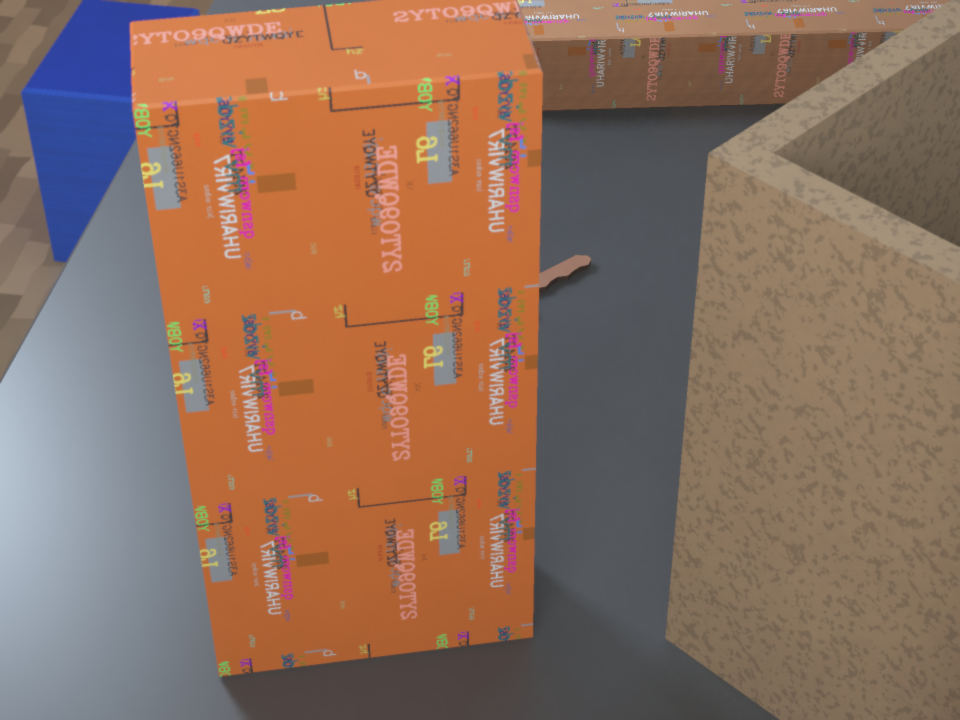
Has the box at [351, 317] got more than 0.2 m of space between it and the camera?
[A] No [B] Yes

B

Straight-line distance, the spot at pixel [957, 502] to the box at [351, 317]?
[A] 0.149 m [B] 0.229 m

A

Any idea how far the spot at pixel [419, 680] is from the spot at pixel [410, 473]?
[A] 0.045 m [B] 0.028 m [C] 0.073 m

C

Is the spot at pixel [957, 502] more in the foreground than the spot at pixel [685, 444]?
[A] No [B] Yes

B

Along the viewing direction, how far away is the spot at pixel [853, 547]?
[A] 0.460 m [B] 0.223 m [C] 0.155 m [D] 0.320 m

A

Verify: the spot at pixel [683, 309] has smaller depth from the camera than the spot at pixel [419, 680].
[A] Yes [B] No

B

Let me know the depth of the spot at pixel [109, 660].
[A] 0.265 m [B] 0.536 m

B

